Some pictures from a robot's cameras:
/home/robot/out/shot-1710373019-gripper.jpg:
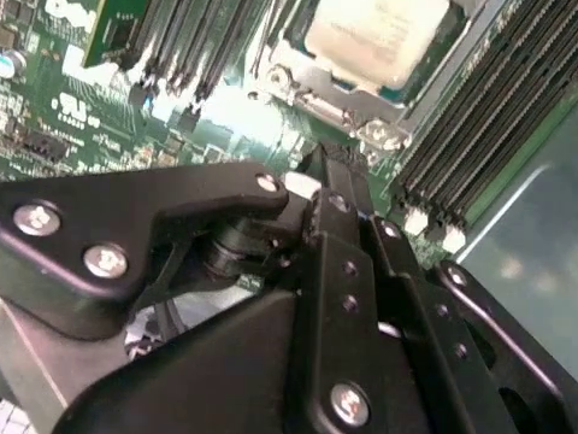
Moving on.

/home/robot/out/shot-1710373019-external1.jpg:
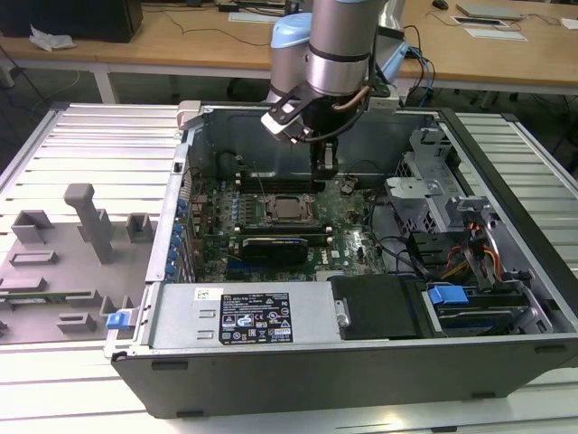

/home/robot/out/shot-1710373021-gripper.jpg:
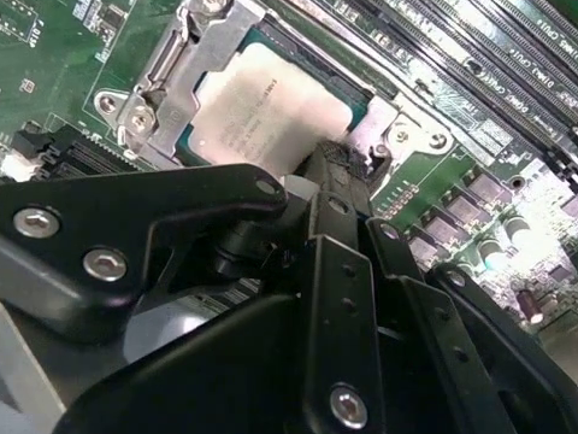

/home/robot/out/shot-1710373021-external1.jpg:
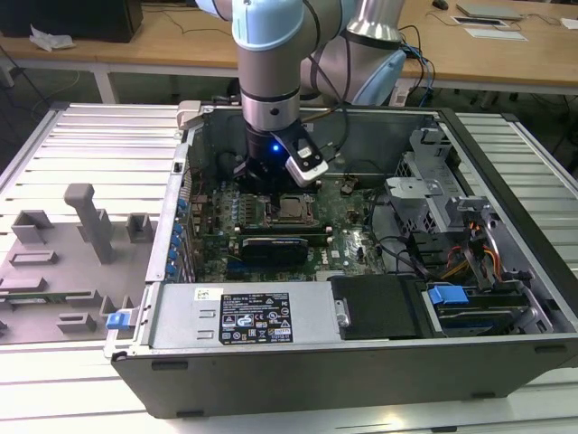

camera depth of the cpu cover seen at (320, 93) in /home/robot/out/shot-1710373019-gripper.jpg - 18.6cm
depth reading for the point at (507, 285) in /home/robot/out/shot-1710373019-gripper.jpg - 19.2cm
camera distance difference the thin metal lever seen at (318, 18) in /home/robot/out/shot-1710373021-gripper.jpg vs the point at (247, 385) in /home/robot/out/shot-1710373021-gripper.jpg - 6.7cm
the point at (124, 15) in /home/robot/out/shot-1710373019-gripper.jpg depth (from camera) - 16.0cm
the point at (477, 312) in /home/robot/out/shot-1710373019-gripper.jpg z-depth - 10.8cm
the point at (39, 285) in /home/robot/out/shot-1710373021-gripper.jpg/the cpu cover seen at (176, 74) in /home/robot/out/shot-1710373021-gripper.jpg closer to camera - the point at (39, 285) in /home/robot/out/shot-1710373021-gripper.jpg
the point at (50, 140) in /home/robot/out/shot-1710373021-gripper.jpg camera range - 15.6cm
